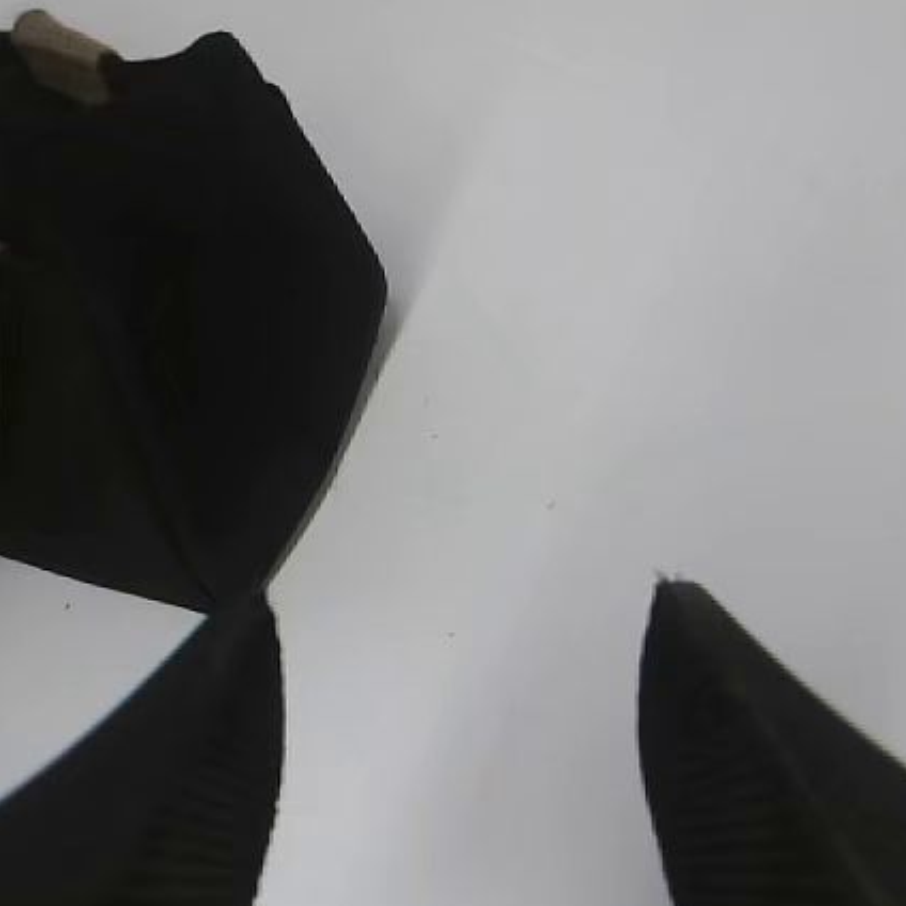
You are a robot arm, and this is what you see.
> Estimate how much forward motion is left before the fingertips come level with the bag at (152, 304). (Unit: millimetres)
188 mm
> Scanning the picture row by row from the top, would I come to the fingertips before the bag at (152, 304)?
no
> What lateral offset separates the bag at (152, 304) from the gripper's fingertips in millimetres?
left by 84 mm
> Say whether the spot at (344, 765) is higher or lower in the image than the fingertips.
lower
